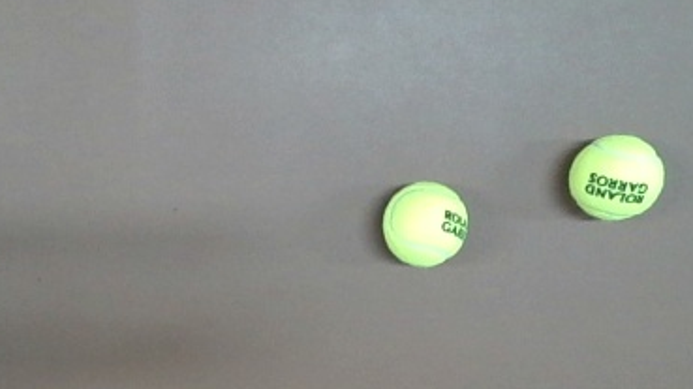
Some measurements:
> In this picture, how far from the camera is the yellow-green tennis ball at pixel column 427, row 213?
~57cm.
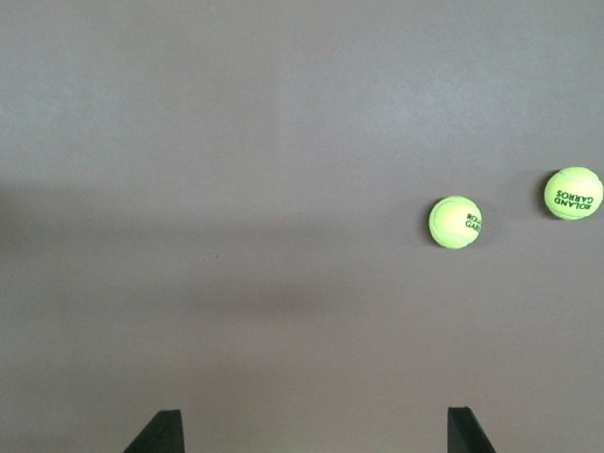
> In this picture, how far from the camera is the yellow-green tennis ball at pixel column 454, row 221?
~57cm.
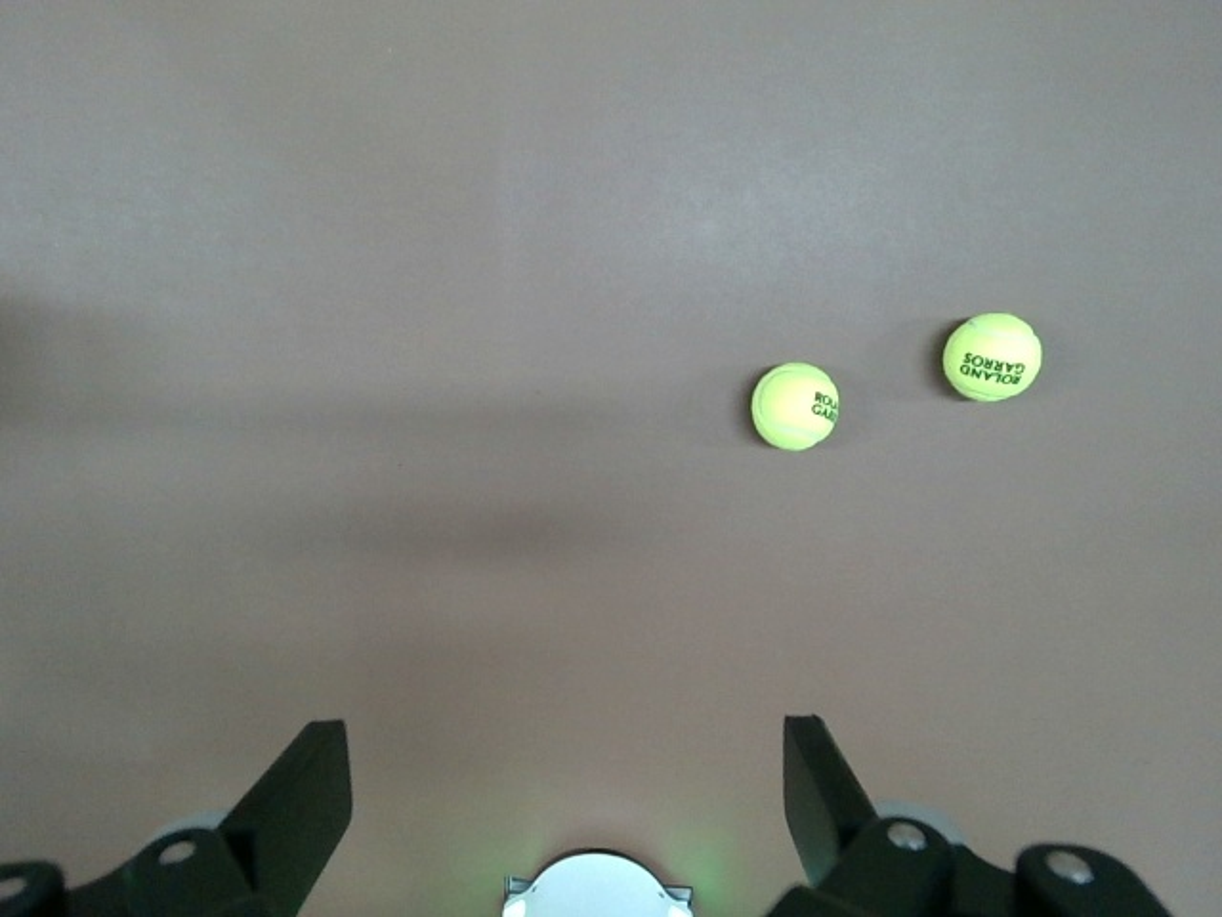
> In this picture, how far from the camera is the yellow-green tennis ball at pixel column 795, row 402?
~56cm.
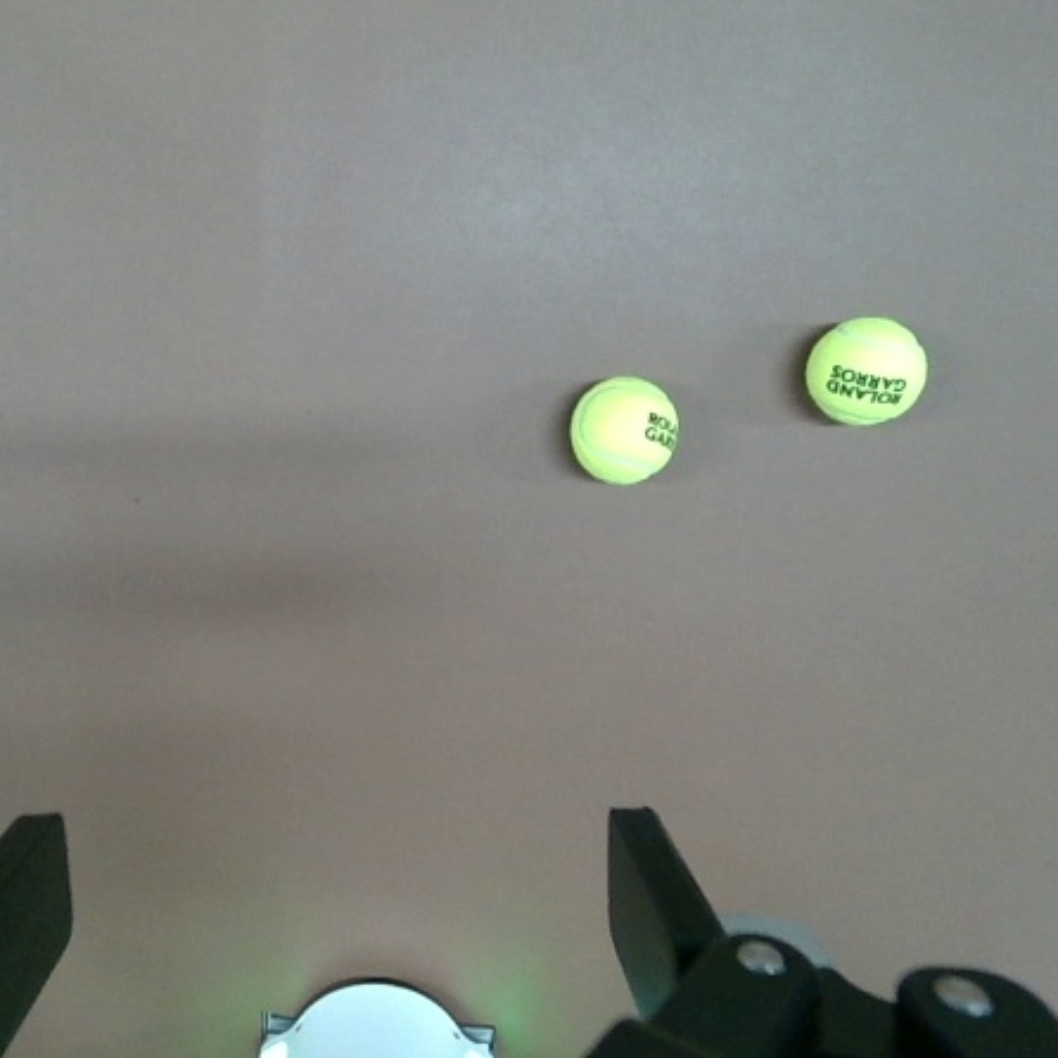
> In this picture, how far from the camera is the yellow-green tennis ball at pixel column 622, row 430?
~57cm.
